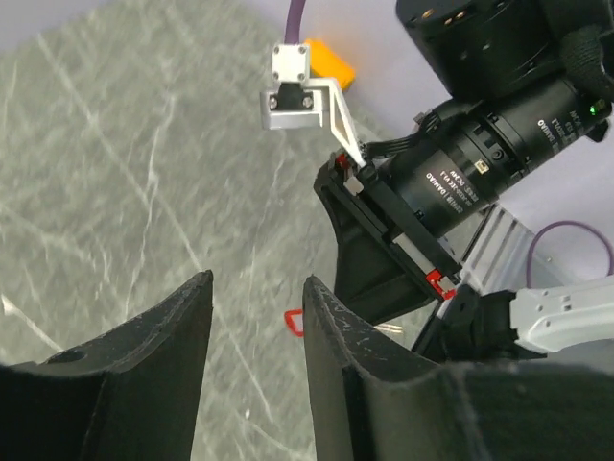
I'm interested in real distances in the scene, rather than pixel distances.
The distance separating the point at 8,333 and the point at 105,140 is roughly 0.271 m.
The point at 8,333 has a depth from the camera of 0.422 m.
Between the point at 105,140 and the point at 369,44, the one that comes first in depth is the point at 105,140.
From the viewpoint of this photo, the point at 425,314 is 0.641 m away.
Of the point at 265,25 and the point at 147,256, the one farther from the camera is the point at 265,25.
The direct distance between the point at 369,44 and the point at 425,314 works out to 0.452 m.
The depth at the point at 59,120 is 0.533 m.
